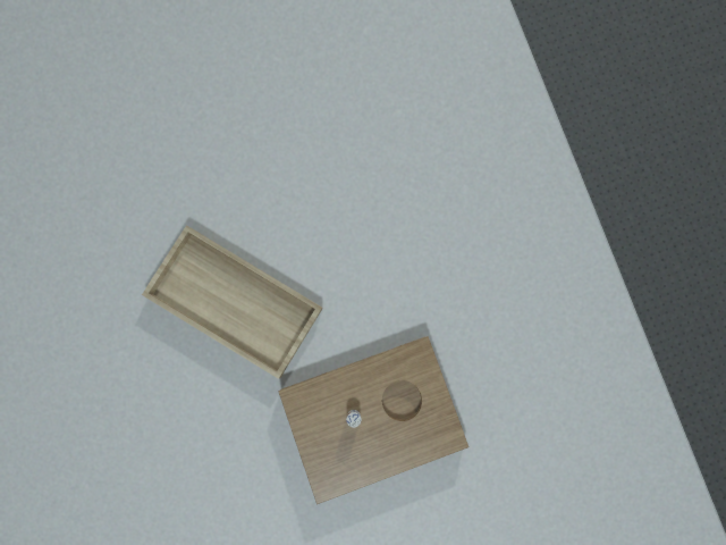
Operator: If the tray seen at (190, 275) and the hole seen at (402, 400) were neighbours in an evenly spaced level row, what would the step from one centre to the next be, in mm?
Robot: 137
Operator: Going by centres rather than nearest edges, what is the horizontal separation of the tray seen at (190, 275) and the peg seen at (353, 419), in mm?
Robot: 117
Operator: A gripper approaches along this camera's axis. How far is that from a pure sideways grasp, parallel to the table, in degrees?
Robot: 84
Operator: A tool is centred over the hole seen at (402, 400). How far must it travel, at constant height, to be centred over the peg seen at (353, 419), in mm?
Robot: 35
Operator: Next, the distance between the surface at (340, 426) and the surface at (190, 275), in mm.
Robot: 153
